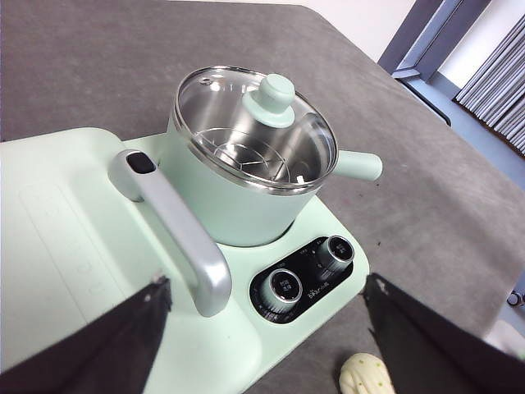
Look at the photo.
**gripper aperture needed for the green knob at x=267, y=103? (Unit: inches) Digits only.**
1.6

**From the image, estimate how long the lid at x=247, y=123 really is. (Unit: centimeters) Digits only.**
15.4

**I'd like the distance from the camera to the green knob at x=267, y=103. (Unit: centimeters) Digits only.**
31.0

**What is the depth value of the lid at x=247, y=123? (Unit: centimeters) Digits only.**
33.3

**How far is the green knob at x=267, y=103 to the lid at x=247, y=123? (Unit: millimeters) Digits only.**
32

